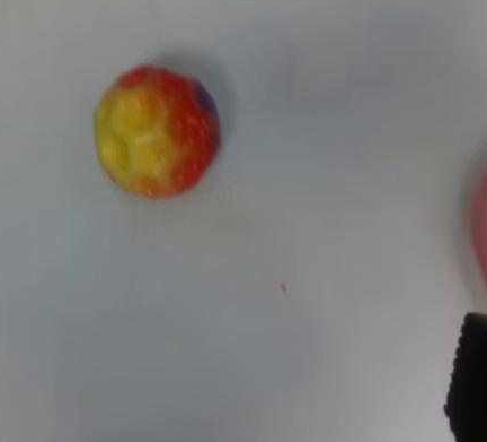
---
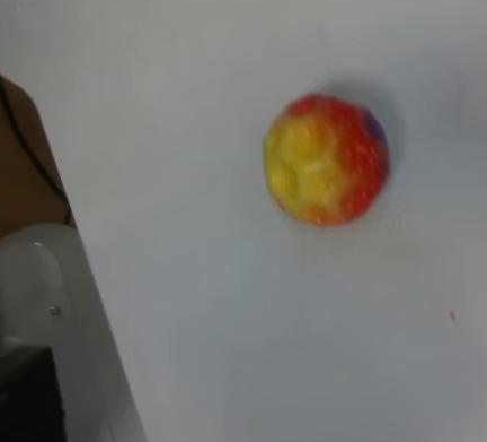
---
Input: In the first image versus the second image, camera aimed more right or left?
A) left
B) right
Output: B)
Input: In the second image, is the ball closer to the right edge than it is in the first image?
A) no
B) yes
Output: B)
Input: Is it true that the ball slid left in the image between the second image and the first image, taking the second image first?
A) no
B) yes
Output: B)
